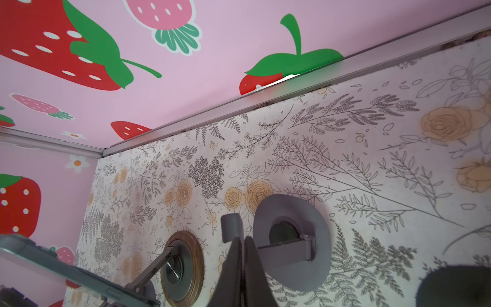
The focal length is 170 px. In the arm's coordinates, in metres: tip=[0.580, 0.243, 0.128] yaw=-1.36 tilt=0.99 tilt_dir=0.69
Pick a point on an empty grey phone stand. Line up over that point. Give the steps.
Empty grey phone stand: at (292, 242)
Going straight down, the gripper lands at: (295, 236)
Offset right in the image ≈ 0.002 m
Offset up in the image ≈ -0.004 m
Image right, in the arm's axes = (cos(yaw), sin(yaw)) = (cos(-1.36), sin(-1.36)) = (0.209, -0.978)
Image up, in the arm's axes = (-sin(yaw), cos(yaw)) = (0.978, 0.209)
Move = offset right × image right + offset up × image up = 0.002 × (0.209, -0.978) + (-0.004) × (0.978, 0.209) = (-0.003, -0.003) m
Goal = tip + move = (0.580, 0.243) + (-0.003, -0.003) = (0.577, 0.240) m
Length of the move = √((-0.003)² + (-0.003)²) = 0.004 m
Already lined up (within 0.02 m)? 0.004 < 0.02, so yes
